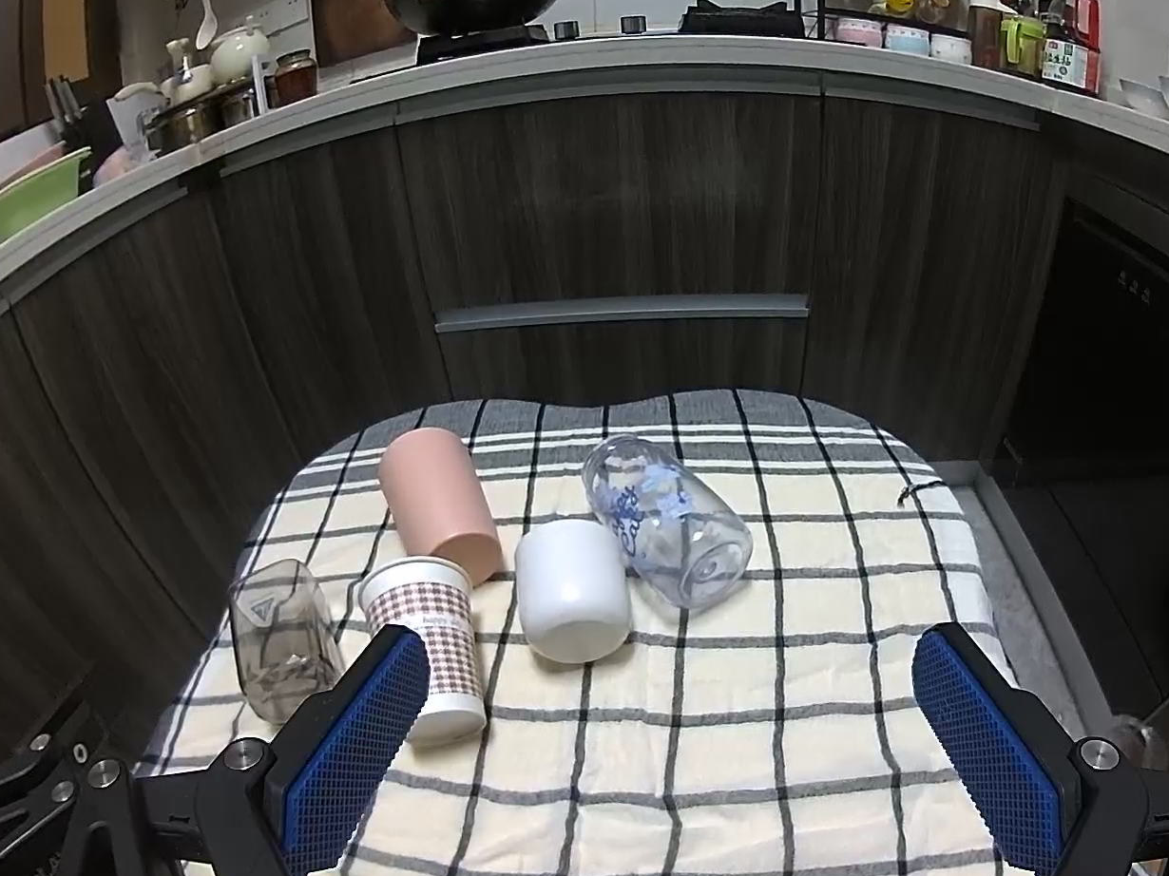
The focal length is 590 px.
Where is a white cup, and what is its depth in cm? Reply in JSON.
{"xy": [574, 596], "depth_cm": 30.9}
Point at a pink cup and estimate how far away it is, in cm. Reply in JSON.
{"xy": [431, 484], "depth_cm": 37.6}
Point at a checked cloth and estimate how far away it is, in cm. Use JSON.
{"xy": [721, 831], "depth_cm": 25.4}
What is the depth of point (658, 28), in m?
1.041
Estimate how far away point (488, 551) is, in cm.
37.3
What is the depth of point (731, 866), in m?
0.239
